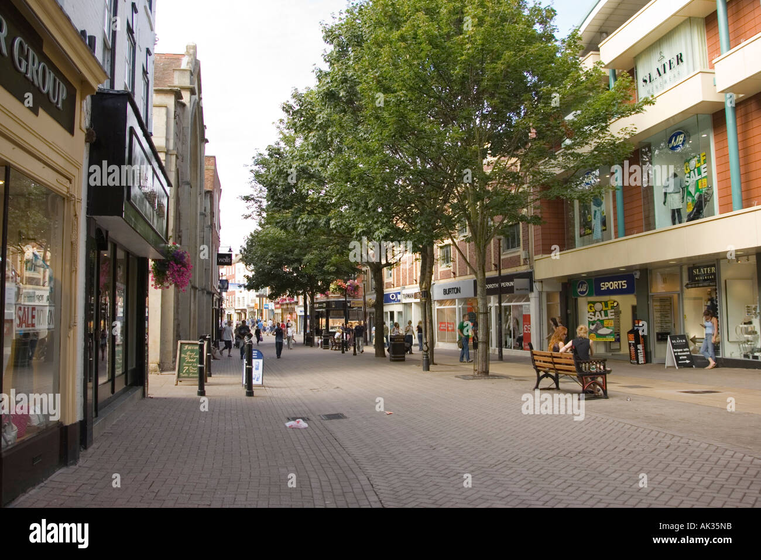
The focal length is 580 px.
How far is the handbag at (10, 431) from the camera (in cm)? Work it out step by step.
Endpoints: (10, 416), (9, 447)
Physical span ~ 27.1 cm
Apparent span = sqrt((10 - 9)**2 + (447 - 416)**2) = 31 px
Depth = focal length * physical span / apparent span = 580 * 27.1 / 31 = 507.0 cm
